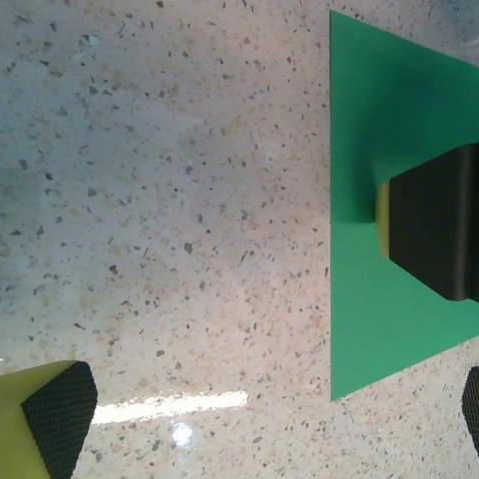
Which way should the end effector shift to line up with the green paper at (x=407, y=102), left or right?
Answer:
Right
Need depth of the green paper from the camera. Answer in millimetres.
Answer:
219 mm
To line the tool tip up with the green paper, do you move up or down in the image?
Answer:
Up
